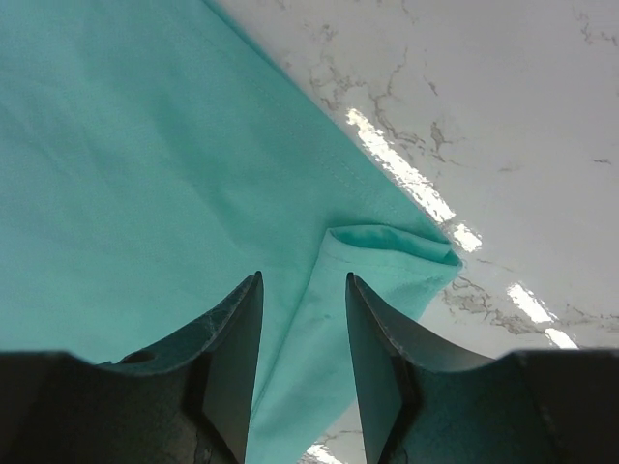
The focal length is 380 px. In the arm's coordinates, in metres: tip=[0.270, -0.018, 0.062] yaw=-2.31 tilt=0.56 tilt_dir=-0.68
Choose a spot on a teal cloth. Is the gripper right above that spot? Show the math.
Teal cloth: pixel (170, 169)
Spot straight below the gripper: (307, 241)
Gap right in the image ≈ -0.069 m
Gap up in the image ≈ 0.039 m
Image right, in the arm's axes = (cos(yaw), sin(yaw)) = (cos(-2.31), sin(-2.31)) = (-0.674, -0.739)
Image up, in the arm's axes = (-sin(yaw), cos(yaw)) = (0.739, -0.674)
Move = gap right * image right + gap up * image up = -0.069 * (-0.674, -0.739) + 0.039 * (0.739, -0.674) = (0.075, 0.025) m
Target = tip + move = (0.270, -0.018) + (0.075, 0.025) = (0.345, 0.007) m
Length of the move = sqrt(0.075^2 + 0.025^2) = 0.079 m
Lined up (within 0.02 m)? 0.079 >= 0.02, so no
